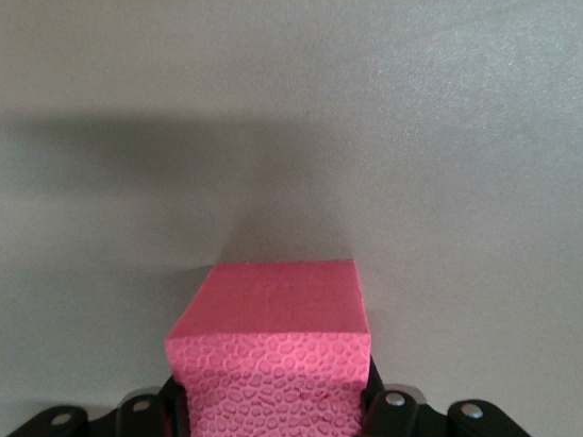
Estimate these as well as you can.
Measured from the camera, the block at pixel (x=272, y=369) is 118 mm away.
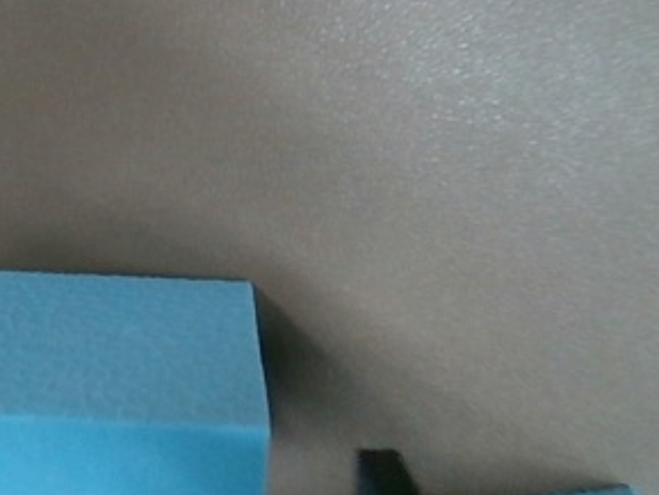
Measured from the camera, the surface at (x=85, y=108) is 159 mm away.
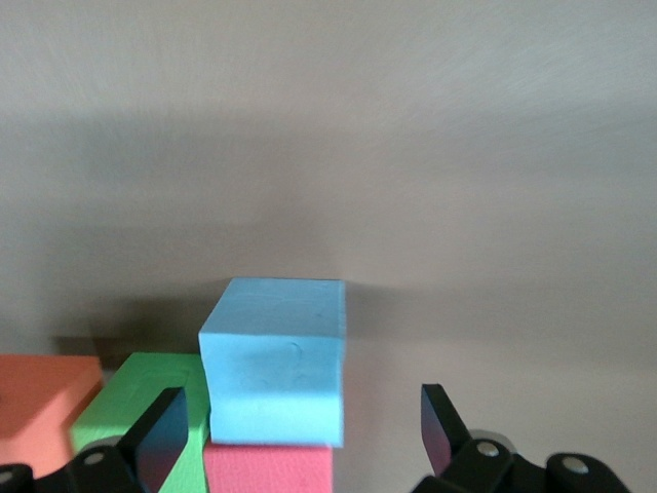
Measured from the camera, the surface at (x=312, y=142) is 197 mm away.
